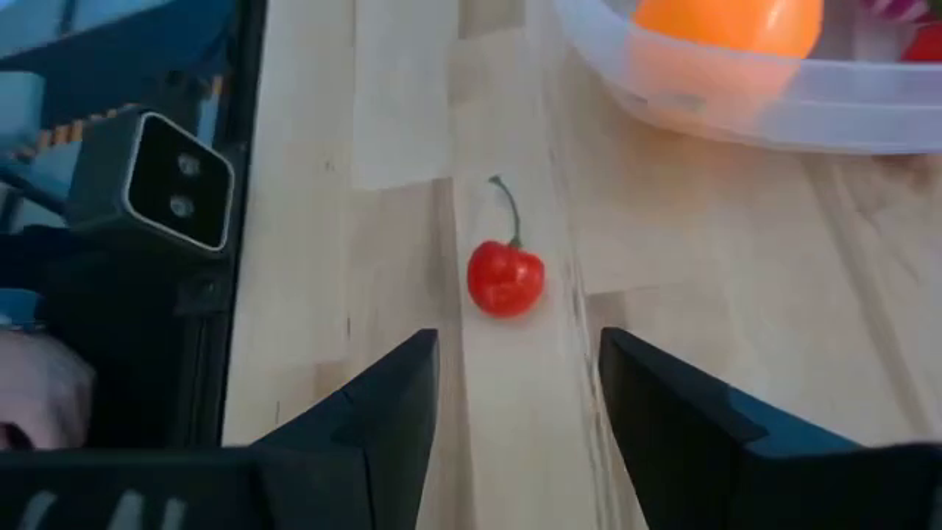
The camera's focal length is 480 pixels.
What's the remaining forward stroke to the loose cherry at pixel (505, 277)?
Something like 2.2 in.
